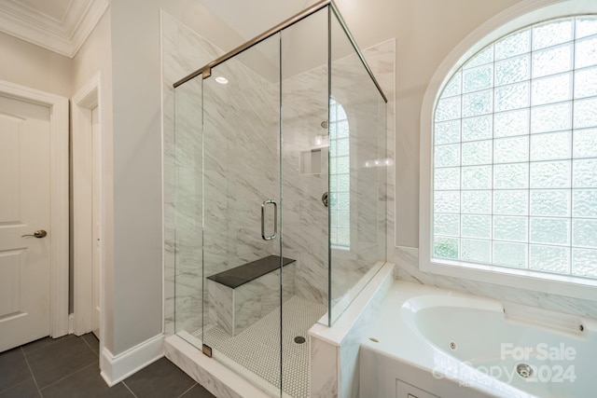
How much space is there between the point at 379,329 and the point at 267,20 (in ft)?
9.52

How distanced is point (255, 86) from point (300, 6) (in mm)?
843

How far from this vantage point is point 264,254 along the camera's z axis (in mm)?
2352

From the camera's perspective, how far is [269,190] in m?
2.05

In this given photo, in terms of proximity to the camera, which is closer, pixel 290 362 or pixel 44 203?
pixel 290 362

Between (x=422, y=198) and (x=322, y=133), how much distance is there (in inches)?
40.9

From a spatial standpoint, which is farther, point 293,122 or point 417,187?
point 293,122

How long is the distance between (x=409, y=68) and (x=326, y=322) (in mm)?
1998

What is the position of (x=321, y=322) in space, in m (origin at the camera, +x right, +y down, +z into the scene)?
(0.11, 0.62, 1.09)

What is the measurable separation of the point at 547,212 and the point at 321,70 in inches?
84.0

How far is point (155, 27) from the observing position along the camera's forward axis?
1661 mm

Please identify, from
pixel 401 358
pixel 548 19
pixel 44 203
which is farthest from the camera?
pixel 44 203

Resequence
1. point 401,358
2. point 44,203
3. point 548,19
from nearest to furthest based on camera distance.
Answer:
point 401,358 → point 548,19 → point 44,203

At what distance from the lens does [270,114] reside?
228cm

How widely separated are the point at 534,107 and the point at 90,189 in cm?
359

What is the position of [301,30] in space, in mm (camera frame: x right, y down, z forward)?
(30, -1543, 2006)

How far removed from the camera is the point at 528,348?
1327 mm

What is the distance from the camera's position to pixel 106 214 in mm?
1494

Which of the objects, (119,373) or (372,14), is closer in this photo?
(119,373)

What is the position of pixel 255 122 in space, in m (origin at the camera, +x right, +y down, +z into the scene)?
(-0.44, -0.78, 2.24)

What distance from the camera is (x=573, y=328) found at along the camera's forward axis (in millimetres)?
1300

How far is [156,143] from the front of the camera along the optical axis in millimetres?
1678

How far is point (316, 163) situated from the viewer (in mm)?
2205
